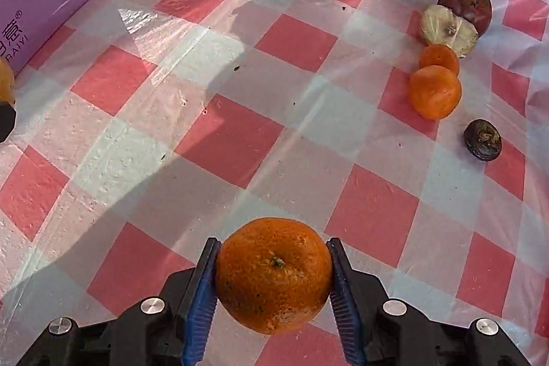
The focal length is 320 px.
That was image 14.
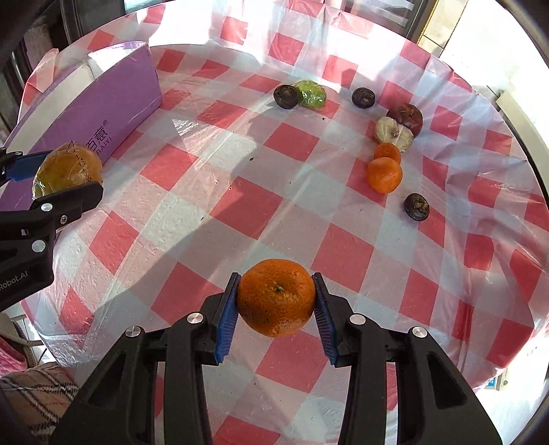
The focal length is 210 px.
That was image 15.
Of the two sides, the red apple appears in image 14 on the right.
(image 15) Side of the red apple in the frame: right.
